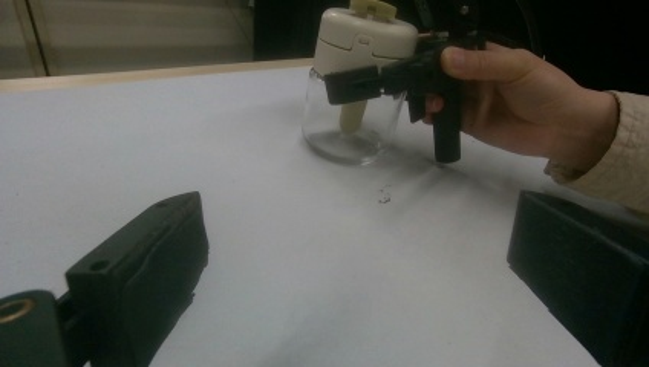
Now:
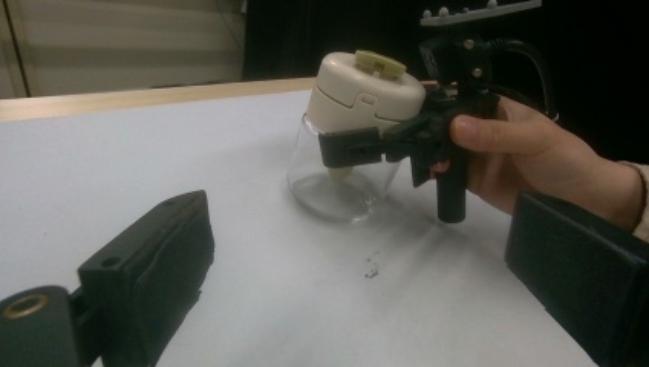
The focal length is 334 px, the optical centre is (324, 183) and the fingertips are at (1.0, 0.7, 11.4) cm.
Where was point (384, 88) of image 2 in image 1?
[378, 28]
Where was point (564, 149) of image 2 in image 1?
[542, 72]
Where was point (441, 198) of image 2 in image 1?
[438, 140]
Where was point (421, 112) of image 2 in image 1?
[416, 53]
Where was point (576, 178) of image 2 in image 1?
[554, 100]
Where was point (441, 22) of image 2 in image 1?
out of view
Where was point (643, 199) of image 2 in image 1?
[618, 116]
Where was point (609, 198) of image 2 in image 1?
[587, 118]
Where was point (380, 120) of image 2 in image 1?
[378, 58]
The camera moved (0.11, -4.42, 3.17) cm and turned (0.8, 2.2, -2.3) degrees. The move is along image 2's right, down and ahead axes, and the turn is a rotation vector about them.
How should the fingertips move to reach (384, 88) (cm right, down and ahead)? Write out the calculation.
In image 1: (378, 28)
Lens distortion: small
With the camera's turn undone = (378, 28) rotated by (-0.8, -2.2, 2.3) degrees = (371, 37)
Disparity in y = 37 - 88 = -51 px
Pixels from centre = 37 - 183 = -146 px
Depth = (focal length * move down - pixels from centre * move ahead) / disparity = (334 * (-4.42) - (-146) * 3.17) / (-51) = (-1476.28 - (-462.82)) / (-51) = -1013.46 / (-51) = 19.9 cm
Right of the camera = (x - centre x) * depth / focal length = (384 - 324) * 19.9 / 334 = 3.6 cm
Down from the camera = (y - centre y) * depth / focal length = (88 - 183) * 19.9 / 334 = -5.7 cm
From the fingertips = (right, down, depth) - fingertips = (3.6, -5.7, 19.9) - (1.0, 0.7, 11.4) = (2.6, -6.4, 8.5) cm
Between the fingers? no
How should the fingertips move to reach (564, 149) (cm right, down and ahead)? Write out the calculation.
In image 1: (542, 72)
Lens distortion: small
With the camera's turn undone = (542, 72) rotated by (-0.8, -2.2, 2.3) degrees = (527, 88)
Disparity in y = 88 - 149 = -61 px
Pixels from centre = 88 - 183 = -95 px
Depth = (focal length * move down - pixels from centre * move ahead) / disparity = (334 * (-4.42) - (-95) * 3.17) / (-61) = (-1476.28 - (-301.15)) / (-61) = -1175.13 / (-61) = 19.3 cm
Right of the camera = (x - centre x) * depth / focal length = (564 - 324) * 19.3 / 334 = 13.9 cm
Down from the camera = (y - centre y) * depth / focal length = (149 - 183) * 19.3 / 334 = -2.0 cm
From the fingertips = (right, down, depth) - fingertips = (13.9, -2.0, 19.3) - (1.0, 0.7, 11.4) = (12.9, -2.7, 7.9) cm
Between the fingers? no
